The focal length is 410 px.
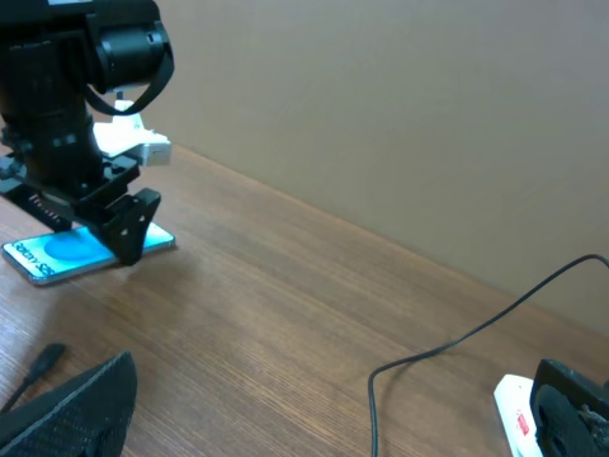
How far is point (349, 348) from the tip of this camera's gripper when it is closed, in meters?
0.309

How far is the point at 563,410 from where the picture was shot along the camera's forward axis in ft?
0.257

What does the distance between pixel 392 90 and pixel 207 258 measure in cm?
34.5

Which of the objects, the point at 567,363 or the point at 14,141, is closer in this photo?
the point at 14,141

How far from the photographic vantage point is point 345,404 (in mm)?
330

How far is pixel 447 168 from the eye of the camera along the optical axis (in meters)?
0.574

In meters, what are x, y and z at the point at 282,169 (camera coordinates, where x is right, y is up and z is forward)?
(-0.036, 0.099, 0.698)

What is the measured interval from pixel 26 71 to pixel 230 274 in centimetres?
25.0

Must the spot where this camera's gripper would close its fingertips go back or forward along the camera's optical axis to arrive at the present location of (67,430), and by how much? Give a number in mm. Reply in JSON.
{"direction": "back", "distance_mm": 20}

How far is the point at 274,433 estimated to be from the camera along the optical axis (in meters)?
0.293

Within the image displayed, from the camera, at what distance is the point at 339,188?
2.165 ft

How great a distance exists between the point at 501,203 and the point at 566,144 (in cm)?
10.9

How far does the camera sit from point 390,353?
399 millimetres

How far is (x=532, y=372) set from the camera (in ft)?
1.392

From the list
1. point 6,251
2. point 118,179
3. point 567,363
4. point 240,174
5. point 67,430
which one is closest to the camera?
point 67,430

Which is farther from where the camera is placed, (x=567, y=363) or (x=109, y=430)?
(x=567, y=363)

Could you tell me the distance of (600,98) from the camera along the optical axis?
468 millimetres

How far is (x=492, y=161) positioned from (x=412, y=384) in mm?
333

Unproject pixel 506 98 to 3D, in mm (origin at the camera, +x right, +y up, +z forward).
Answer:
(264, 169, 514)

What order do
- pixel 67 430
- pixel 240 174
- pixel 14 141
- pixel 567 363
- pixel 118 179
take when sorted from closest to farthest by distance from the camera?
pixel 67 430
pixel 14 141
pixel 118 179
pixel 567 363
pixel 240 174

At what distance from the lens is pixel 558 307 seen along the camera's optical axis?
1.832ft

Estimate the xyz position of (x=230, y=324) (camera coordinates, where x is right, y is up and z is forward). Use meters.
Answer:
(-0.067, -0.088, 0.383)

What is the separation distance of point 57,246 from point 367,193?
0.413 meters

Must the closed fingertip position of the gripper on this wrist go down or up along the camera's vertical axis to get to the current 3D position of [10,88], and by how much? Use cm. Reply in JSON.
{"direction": "up", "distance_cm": 12.8}

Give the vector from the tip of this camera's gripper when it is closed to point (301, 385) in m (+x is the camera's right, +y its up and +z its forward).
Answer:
(-0.009, -0.094, 0.243)

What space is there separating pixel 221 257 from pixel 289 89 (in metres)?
0.313

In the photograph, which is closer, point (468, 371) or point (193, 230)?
point (468, 371)
